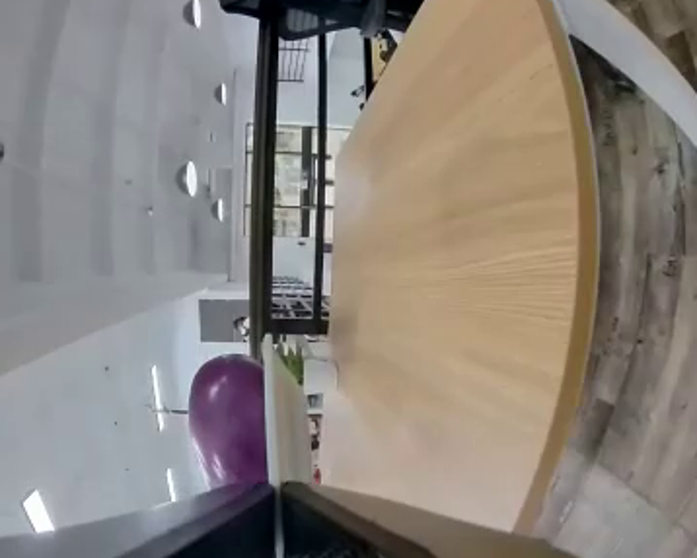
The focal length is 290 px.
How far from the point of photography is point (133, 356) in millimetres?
4222

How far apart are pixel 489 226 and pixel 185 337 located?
566.4 centimetres

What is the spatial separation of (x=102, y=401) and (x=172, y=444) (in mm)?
2319

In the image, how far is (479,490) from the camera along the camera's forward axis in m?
0.212

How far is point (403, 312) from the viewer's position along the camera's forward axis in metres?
0.408

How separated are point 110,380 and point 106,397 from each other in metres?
0.296

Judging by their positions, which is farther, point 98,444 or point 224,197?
point 224,197

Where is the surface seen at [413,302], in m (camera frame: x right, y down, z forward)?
(0.084, 0.029, 0.383)

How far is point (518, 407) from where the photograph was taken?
19.5 cm

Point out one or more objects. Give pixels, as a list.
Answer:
- eggplant (228, 417)
- plate (279, 428)

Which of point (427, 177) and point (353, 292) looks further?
point (353, 292)

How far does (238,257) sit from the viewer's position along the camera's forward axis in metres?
6.569

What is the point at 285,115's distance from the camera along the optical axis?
736.8cm

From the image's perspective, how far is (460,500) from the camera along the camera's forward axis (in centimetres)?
23.2

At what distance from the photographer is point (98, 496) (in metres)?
2.433

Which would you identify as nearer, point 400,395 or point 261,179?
point 400,395

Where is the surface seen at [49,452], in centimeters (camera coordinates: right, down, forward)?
(-323.0, 180.4, 179.4)

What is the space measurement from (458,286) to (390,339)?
18.1 cm
